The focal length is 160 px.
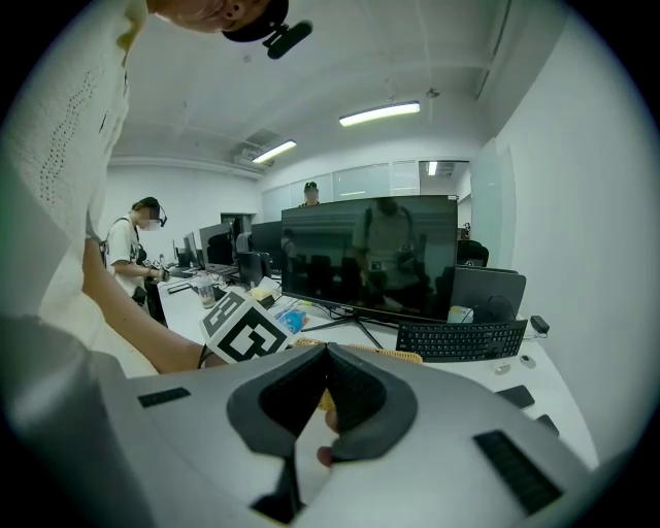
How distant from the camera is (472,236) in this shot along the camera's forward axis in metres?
1.959

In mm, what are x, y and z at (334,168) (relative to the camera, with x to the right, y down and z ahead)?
(106, -2020, 2886)

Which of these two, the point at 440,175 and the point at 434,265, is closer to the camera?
the point at 434,265

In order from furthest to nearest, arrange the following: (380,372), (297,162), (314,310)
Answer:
(297,162) > (314,310) > (380,372)

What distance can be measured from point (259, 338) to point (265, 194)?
4.752m

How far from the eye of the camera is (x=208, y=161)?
2.638m

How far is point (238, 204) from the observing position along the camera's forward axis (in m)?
3.793

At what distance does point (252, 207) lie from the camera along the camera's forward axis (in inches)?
163.05

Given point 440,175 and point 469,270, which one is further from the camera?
point 440,175

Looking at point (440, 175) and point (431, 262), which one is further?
point (440, 175)

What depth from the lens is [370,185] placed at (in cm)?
265.5

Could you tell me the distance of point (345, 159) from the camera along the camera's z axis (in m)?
2.720

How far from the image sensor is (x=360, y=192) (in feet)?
9.134

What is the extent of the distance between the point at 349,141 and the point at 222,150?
3131mm

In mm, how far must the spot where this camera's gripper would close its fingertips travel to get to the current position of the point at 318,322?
542

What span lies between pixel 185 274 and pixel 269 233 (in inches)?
48.55

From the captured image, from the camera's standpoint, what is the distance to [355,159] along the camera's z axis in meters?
2.638

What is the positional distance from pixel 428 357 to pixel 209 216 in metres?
4.587

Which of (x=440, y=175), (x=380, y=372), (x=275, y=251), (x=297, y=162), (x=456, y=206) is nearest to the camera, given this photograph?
(x=380, y=372)

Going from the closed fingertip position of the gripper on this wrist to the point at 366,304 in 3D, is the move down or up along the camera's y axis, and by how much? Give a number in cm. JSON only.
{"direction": "down", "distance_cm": 6.9}

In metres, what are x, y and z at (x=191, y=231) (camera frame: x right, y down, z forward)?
(-3.248, -0.826, 2.895)

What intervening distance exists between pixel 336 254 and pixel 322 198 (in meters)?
3.056

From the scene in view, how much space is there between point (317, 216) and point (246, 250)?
2.258 metres

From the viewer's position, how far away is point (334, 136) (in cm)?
266.4

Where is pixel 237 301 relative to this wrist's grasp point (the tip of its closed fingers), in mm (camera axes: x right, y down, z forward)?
(-87, -17, 37)

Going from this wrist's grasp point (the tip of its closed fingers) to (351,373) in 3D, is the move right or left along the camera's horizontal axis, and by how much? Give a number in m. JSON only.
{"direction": "right", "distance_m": 0.018}

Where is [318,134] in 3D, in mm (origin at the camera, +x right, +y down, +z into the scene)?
(-248, -2894, 2794)
